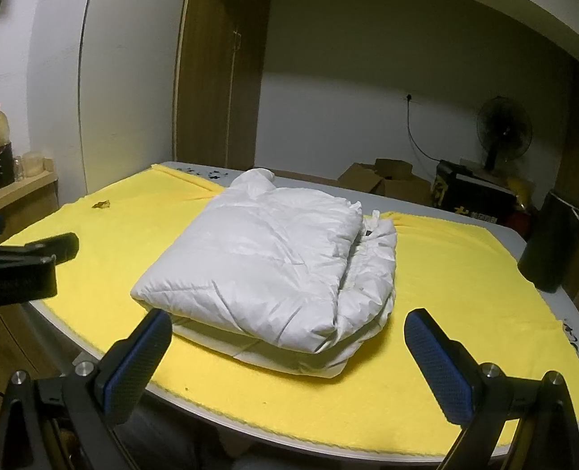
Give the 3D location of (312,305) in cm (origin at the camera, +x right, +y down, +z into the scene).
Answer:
(2.1, 6.5, 24.6)

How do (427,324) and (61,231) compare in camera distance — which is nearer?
(427,324)

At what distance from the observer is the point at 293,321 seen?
23.6 centimetres

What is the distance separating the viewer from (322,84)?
1791mm

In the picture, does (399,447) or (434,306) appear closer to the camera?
(399,447)

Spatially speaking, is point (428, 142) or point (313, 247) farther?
point (428, 142)

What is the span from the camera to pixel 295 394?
26.8cm

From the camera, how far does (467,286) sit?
46.3cm

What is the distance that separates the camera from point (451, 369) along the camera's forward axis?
0.231 ft

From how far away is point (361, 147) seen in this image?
6.335 ft

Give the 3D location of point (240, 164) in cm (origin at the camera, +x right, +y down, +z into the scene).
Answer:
(-35.0, -50.7, 192.2)

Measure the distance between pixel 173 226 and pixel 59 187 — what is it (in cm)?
56.0

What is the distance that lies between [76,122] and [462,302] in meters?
1.03

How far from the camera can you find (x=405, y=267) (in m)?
0.51

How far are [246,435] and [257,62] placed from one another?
2072mm

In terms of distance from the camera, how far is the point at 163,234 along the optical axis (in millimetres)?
532

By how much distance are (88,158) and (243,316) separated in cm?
74.0

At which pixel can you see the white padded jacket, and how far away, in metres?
(272, 258), 0.307 metres
